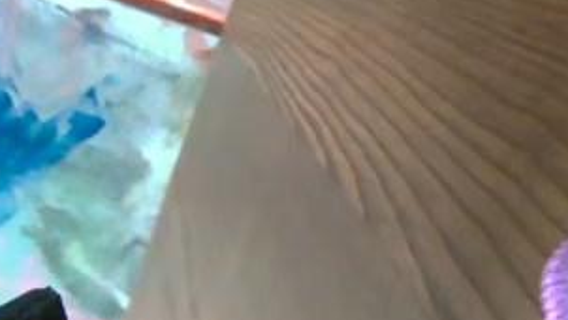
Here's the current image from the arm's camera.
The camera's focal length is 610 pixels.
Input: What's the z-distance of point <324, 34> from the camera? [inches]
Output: Somewhere near 16 inches.
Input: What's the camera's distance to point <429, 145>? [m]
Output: Roughly 0.26 metres from the viewpoint.
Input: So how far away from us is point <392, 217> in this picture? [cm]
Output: Roughly 27 centimetres from the viewpoint.
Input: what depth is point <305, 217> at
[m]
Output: I'd say 0.37 metres.
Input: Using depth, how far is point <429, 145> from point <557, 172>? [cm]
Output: 8 centimetres or so.
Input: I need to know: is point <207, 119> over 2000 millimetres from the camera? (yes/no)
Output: No
